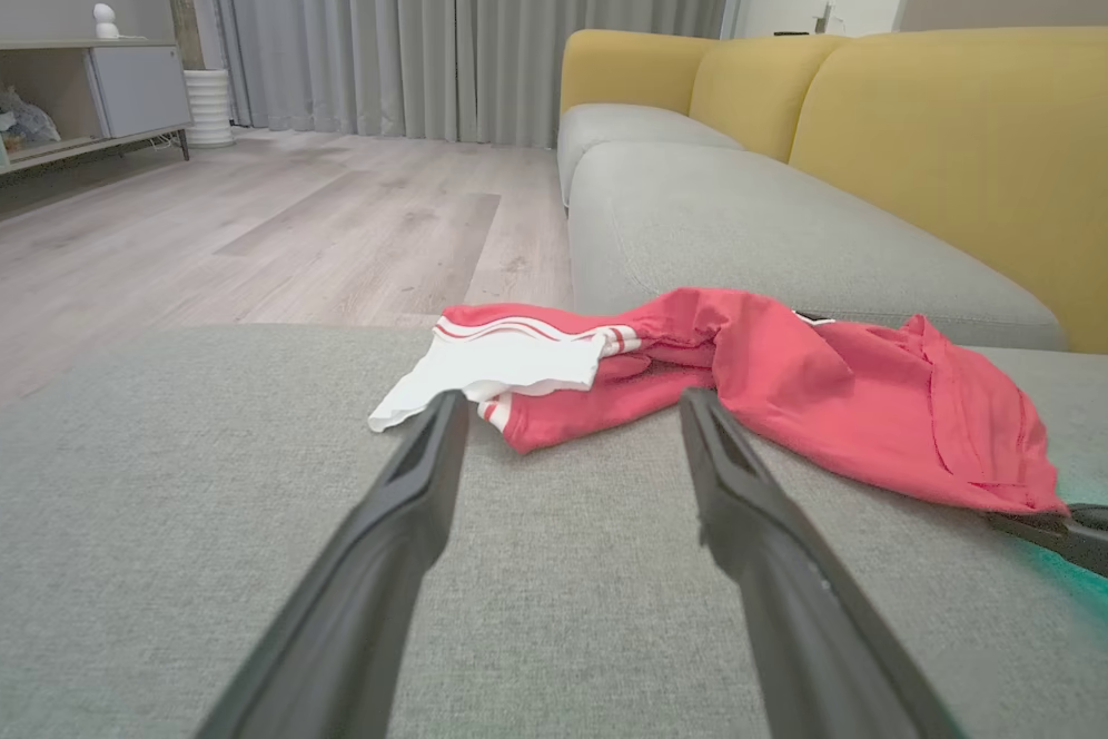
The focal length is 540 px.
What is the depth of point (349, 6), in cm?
307.8
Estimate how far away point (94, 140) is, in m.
1.929
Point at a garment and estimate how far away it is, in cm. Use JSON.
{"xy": [869, 395], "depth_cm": 33.3}
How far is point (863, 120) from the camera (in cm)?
118.4
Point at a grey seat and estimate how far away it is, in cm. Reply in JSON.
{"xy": [691, 214], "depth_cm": 78.6}
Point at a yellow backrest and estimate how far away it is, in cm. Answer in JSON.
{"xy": [1067, 147], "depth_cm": 69.5}
